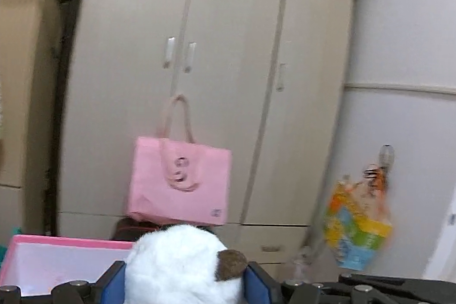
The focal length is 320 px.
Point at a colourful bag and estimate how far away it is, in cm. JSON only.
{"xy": [357, 225], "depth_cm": 91.6}
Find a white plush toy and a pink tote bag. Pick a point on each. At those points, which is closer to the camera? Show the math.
White plush toy: at (180, 274), depth ≈ 13.8 cm
Pink tote bag: at (180, 181), depth ≈ 103.1 cm
Depths: 13.8 < 103.1
Closer: white plush toy
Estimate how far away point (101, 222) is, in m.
1.139
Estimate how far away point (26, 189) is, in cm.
117.0
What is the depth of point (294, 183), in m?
1.272
